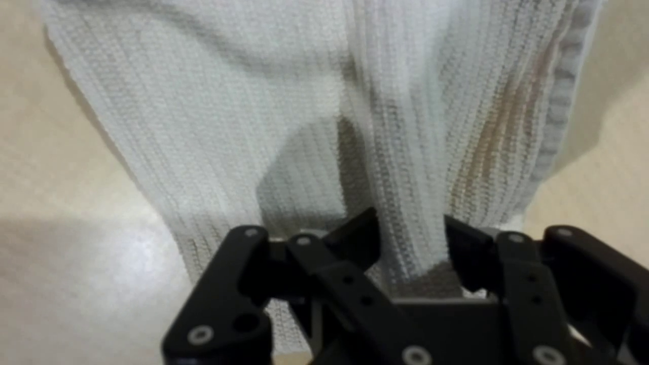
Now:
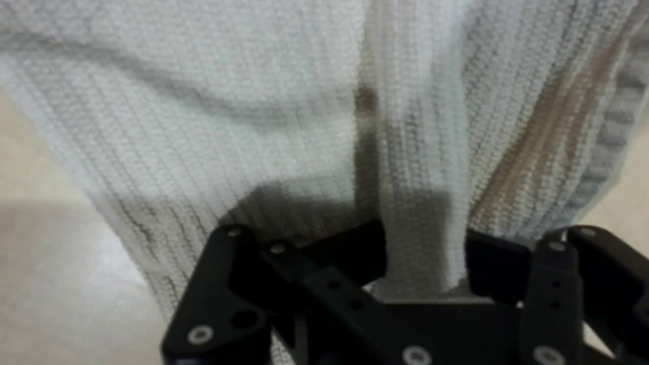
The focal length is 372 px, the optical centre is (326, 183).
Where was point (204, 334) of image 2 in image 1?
on the gripper
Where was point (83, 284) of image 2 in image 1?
hidden
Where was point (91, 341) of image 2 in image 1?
hidden
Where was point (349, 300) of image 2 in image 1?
on the gripper
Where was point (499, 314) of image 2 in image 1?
on the gripper
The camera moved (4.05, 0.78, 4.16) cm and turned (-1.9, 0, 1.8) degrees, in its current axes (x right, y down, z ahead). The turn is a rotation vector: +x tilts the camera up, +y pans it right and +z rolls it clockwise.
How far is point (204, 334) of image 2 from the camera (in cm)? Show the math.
Match in image 1: it moves with the camera, so can't triangulate
Estimated depth ≈ 8.1 cm
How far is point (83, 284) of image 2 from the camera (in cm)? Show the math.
Match in image 1: hidden, so can't triangulate
Estimated depth ≈ 14.1 cm
